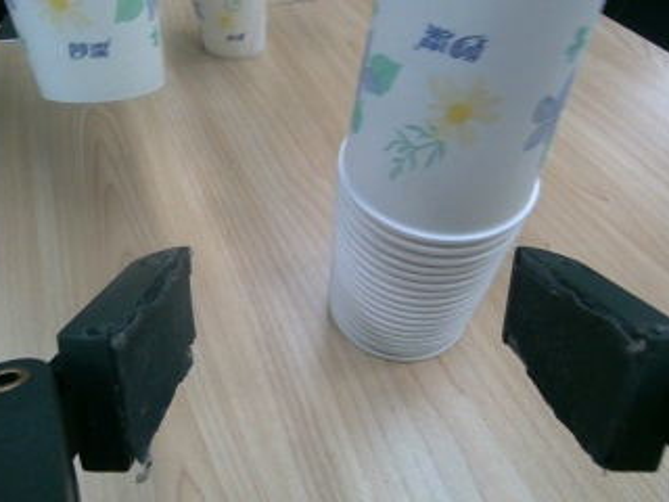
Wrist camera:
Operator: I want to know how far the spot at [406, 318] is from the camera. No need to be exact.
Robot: 19 centimeters
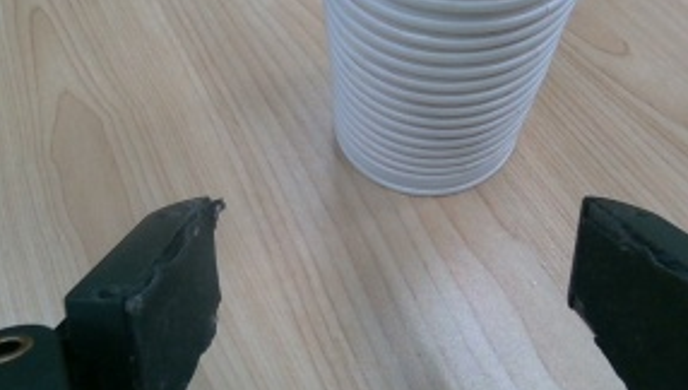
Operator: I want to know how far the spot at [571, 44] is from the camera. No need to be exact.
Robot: 23 centimeters
